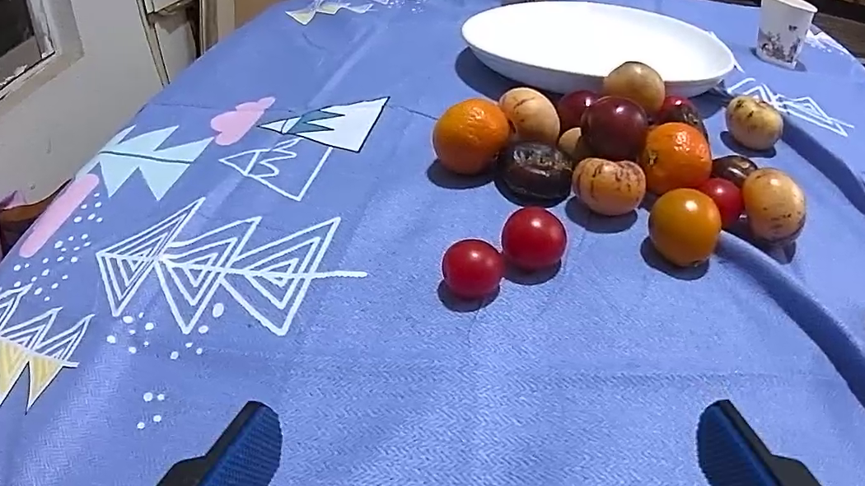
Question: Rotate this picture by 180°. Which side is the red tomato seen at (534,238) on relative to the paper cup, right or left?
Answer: right

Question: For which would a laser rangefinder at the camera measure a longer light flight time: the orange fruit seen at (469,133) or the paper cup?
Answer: the paper cup

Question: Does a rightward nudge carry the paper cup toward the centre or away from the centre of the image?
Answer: away from the centre

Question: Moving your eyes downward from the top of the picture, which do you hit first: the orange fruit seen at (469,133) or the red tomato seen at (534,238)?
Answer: the orange fruit

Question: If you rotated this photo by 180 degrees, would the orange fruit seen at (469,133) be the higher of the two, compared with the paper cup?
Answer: yes

